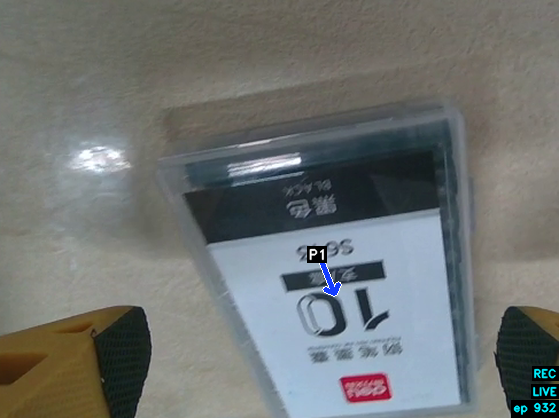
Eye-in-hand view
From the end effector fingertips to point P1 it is 0.7 centimetres.
